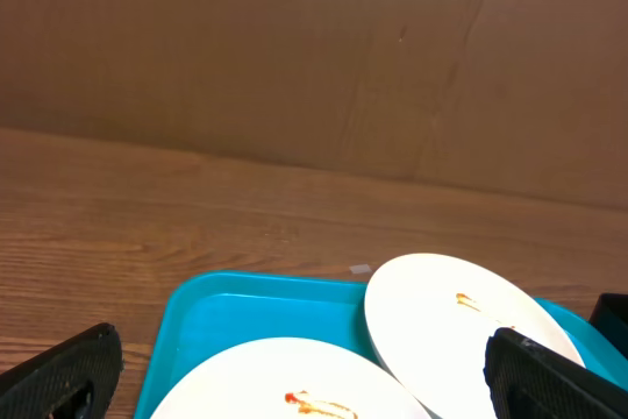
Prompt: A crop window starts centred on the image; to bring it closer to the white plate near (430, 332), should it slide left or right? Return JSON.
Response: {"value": "right"}

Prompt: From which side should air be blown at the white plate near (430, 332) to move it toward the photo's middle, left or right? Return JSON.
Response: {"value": "right"}

